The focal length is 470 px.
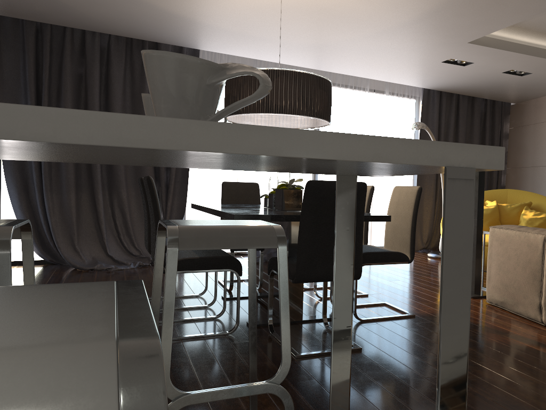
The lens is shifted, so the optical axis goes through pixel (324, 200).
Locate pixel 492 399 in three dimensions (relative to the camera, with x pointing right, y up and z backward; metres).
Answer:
(0.76, -0.89, -2.11)

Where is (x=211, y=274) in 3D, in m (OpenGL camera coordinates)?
(-1.17, -0.77, -4.86)

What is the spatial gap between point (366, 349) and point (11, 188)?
4.25m

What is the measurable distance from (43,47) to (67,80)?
1.27 feet

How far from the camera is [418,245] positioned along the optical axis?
7.31 metres

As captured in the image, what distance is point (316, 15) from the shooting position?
429 cm

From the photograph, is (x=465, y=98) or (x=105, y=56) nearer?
(x=105, y=56)

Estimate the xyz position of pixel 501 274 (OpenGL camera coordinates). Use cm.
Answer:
(139, -58, -368)

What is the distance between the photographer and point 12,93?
4.88 metres

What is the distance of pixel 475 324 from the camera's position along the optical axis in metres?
3.30

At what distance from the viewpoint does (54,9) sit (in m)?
4.33

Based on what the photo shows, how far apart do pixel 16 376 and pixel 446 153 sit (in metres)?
0.65

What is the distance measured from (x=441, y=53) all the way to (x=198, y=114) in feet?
16.6

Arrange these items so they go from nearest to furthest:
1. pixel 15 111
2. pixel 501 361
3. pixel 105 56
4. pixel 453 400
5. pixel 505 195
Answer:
pixel 15 111 → pixel 453 400 → pixel 501 361 → pixel 105 56 → pixel 505 195

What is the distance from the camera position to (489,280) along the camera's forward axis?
3.86 meters

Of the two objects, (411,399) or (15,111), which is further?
(411,399)

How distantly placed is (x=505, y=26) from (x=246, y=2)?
240 cm

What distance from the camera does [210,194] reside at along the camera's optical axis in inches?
239

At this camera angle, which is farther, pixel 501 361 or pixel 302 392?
pixel 501 361

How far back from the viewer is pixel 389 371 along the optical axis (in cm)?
239

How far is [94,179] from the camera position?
16.7 feet

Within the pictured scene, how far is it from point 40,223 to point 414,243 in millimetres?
4057

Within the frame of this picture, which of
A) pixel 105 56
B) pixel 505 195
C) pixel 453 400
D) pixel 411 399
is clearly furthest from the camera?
pixel 505 195
